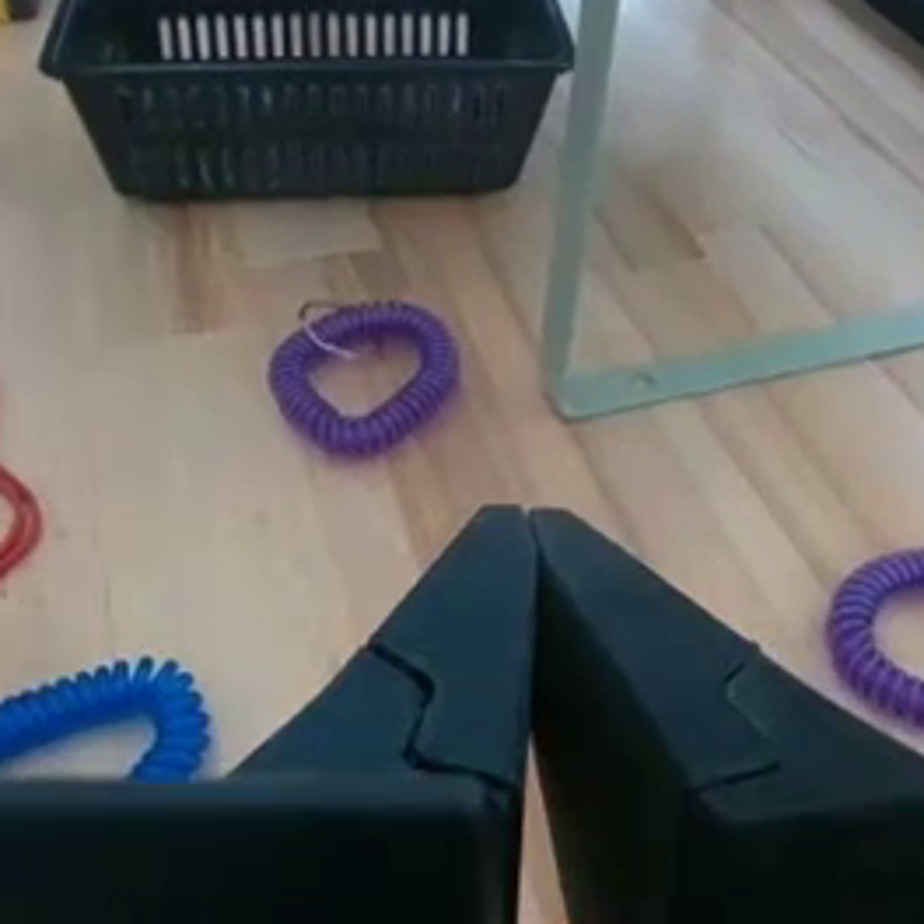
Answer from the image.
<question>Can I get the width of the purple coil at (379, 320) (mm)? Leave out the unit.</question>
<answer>50</answer>
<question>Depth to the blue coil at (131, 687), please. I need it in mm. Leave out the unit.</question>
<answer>226</answer>
